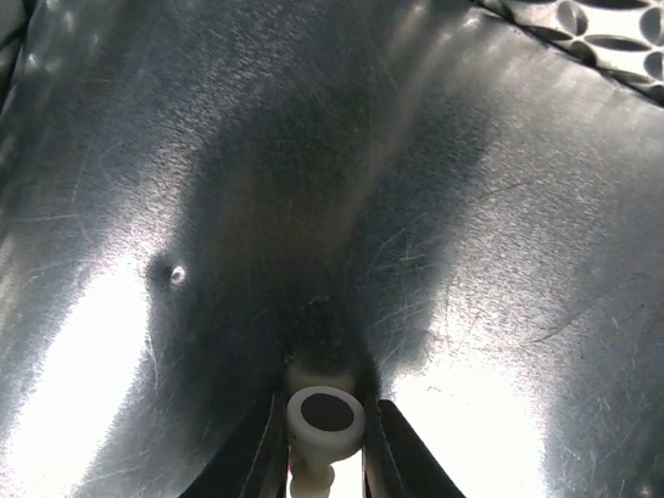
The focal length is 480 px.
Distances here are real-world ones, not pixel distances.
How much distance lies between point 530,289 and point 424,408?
33mm

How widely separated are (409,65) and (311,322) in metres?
0.052

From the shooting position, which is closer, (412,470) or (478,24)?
(412,470)

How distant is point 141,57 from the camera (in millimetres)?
82

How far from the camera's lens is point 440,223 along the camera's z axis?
93 millimetres

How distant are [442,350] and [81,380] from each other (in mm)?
73

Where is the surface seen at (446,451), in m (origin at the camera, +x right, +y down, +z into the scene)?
(0.025, 0.044, 0.102)

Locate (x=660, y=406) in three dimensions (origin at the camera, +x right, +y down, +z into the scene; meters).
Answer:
(0.073, 0.035, 0.105)

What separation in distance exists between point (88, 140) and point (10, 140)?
0.013 metres

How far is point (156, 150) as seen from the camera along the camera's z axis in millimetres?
86

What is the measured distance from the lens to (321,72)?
8.6 cm

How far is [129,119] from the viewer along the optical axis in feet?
0.276

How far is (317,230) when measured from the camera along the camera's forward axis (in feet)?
0.299

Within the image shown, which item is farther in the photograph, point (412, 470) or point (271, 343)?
point (271, 343)

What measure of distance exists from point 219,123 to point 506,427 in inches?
3.38

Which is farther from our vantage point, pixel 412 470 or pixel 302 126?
pixel 302 126

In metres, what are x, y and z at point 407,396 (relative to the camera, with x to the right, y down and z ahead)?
(0.016, 0.031, 0.099)

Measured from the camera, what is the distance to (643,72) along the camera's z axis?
8.5 centimetres

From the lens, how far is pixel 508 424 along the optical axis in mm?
102

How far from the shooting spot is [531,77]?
0.090 metres

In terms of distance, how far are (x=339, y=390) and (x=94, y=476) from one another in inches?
2.13
